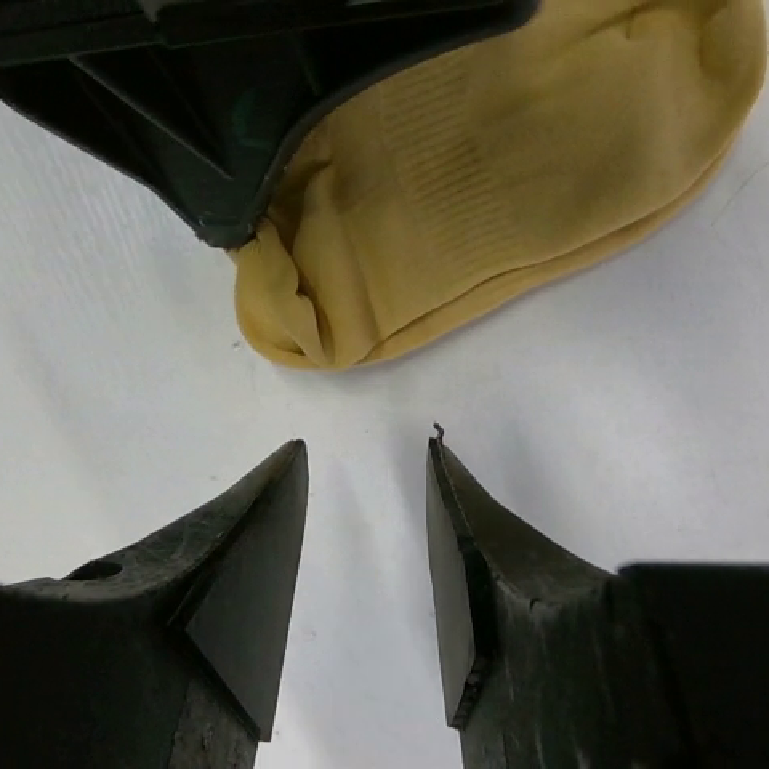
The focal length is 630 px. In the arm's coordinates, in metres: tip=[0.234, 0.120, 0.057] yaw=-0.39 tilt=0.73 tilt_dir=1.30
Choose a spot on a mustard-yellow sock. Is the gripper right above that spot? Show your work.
Mustard-yellow sock: at (494, 169)
Where the gripper would land: (390, 414)
Error right in the picture: about 0.030 m
Error up in the picture: about 0.072 m
Picture right, in the arm's axes = (cos(yaw), sin(yaw)) = (cos(-0.39), sin(-0.39)) = (0.925, -0.380)
Picture up, in the arm's axes = (-sin(yaw), cos(yaw)) = (0.380, 0.925)
Move = error right * picture right + error up * picture up = 0.030 * (0.925, -0.380) + 0.072 * (0.380, 0.925) = (0.055, 0.055) m
New position = tip + move = (0.234, 0.120) + (0.055, 0.055) = (0.289, 0.175) m
Distance to move = sqrt(0.055^2 + 0.055^2) = 0.078 m
Lined up (within 0.02 m)? 0.078 >= 0.02, so no
